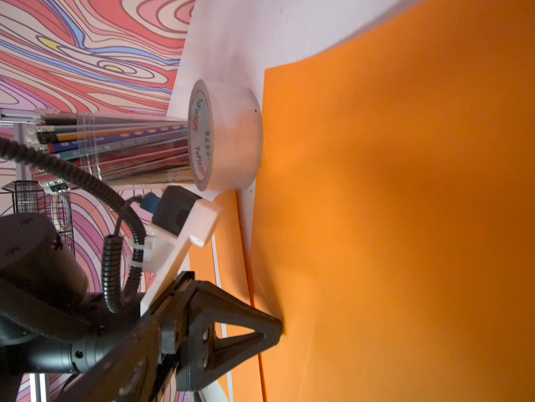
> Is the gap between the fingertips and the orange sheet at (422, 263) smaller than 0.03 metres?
no
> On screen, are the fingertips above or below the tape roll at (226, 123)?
below
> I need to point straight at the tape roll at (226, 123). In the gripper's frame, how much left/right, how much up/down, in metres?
0.031 metres to the left, 0.059 metres up
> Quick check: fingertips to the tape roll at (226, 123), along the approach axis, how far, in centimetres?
12.4 centimetres
